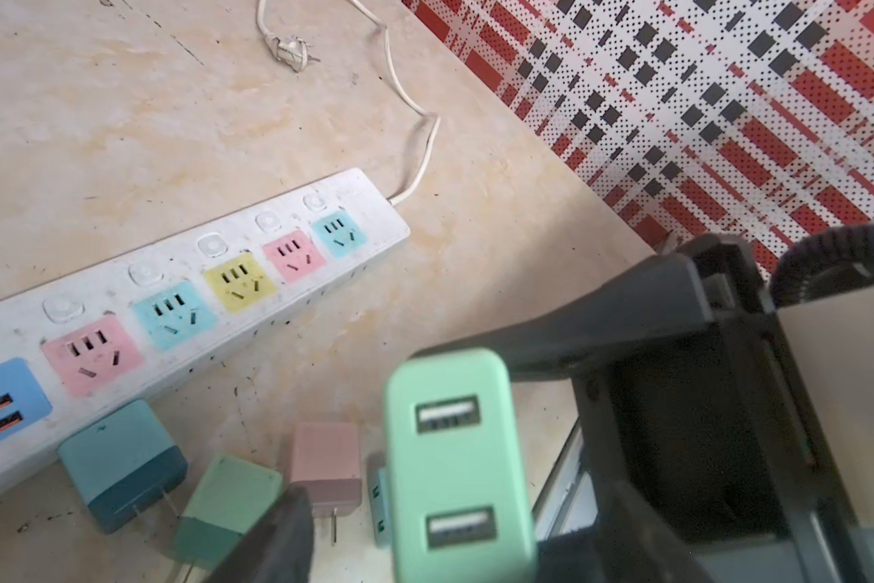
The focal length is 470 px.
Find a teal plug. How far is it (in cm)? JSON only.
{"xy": [462, 526], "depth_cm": 8.8}
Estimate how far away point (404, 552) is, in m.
0.088
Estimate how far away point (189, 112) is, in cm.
40.2
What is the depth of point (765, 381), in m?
0.119
